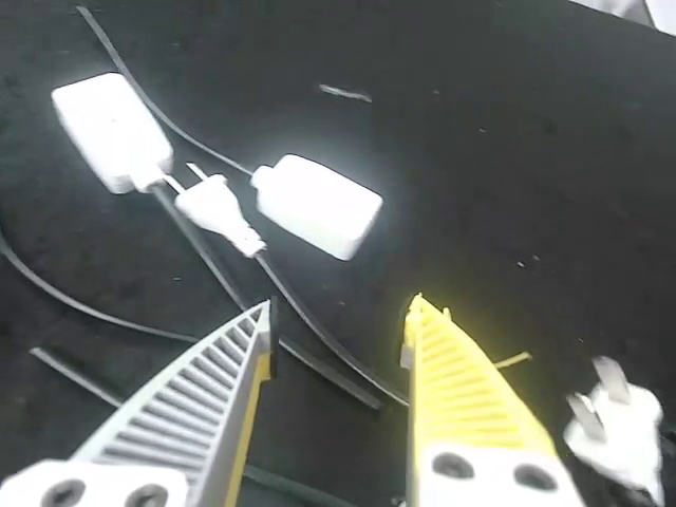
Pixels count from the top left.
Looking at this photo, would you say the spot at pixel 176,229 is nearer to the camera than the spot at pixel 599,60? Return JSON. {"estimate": true}
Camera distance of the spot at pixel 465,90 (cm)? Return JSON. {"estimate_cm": 30.0}
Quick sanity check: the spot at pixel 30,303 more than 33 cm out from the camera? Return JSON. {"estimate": false}
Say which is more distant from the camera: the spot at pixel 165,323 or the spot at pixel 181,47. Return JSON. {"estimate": "spot at pixel 181,47"}
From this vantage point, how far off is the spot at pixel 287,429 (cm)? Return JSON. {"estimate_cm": 17.7}
